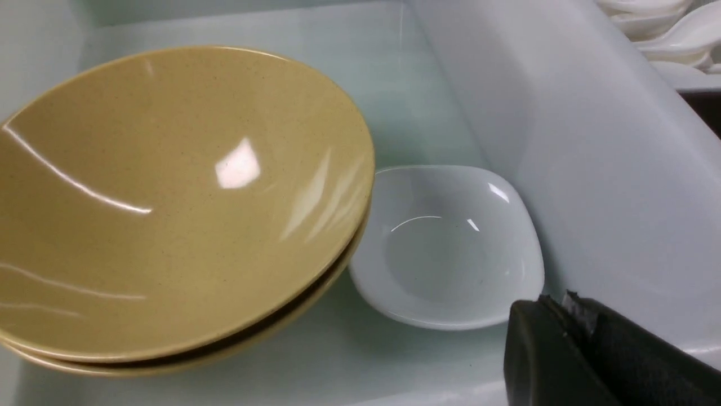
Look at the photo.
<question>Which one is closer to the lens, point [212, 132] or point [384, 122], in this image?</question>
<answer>point [212, 132]</answer>
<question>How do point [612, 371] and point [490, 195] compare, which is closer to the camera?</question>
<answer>point [612, 371]</answer>
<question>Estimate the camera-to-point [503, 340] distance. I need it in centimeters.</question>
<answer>32.8</answer>
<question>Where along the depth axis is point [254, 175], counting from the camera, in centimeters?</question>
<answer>34.8</answer>
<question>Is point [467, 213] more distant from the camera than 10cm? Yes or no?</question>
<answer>Yes</answer>
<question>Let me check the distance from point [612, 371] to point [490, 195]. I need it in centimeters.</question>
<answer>28.1</answer>
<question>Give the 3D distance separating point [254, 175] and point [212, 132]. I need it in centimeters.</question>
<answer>4.3</answer>
